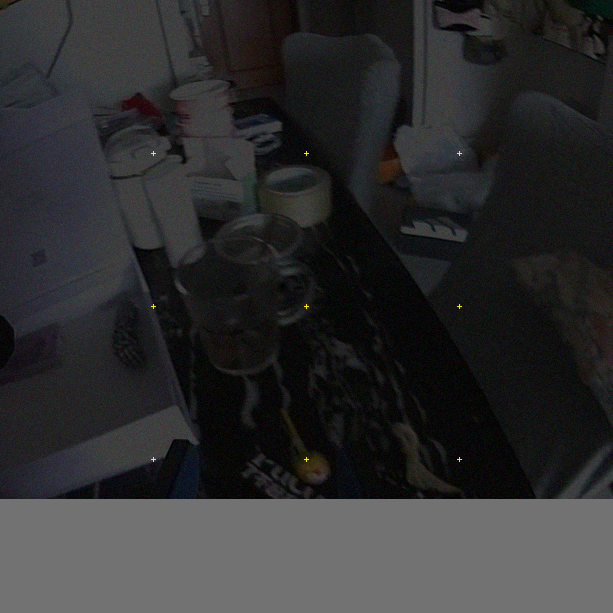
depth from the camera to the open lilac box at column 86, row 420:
0.343 metres
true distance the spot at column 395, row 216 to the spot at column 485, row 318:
1.409 metres
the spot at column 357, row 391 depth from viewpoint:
0.366 metres
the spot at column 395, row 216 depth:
1.926 metres
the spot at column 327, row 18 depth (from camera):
3.139 metres
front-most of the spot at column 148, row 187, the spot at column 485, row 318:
the spot at column 148, row 187
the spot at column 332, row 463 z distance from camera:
0.309 metres
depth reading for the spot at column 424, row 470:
0.283 metres
